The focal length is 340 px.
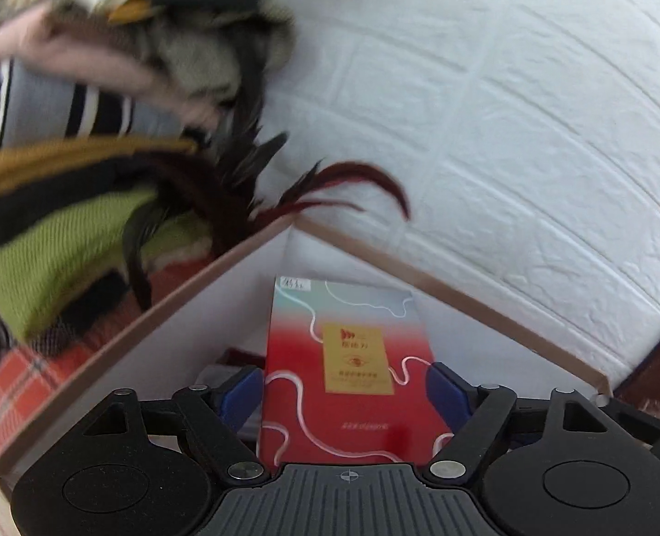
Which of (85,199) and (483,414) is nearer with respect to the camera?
(483,414)

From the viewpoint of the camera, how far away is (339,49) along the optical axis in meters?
0.254

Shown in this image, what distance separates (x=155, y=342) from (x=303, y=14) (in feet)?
0.941

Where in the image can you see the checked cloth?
[9, 398]

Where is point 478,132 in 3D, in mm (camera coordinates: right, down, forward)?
(119, -113, 246)

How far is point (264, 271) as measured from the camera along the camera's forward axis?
24.9cm

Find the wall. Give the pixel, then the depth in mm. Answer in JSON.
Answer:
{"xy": [517, 136], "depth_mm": 235}

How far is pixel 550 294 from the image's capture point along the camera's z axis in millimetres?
279

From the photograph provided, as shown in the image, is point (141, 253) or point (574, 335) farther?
point (574, 335)

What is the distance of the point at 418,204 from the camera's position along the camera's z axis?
0.964ft

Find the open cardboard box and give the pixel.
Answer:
(140, 316)

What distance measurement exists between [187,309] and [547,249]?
28.9cm

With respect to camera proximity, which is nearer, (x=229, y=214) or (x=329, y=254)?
(x=229, y=214)

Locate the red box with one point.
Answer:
(350, 371)

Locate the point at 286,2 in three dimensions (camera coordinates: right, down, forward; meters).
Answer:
(-0.043, -0.244, 0.245)

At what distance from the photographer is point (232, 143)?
244mm

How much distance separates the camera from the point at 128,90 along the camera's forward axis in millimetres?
190

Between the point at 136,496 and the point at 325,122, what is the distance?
0.301 metres

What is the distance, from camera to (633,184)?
204 millimetres

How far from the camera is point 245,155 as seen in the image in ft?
0.792

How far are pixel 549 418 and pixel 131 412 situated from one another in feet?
0.366
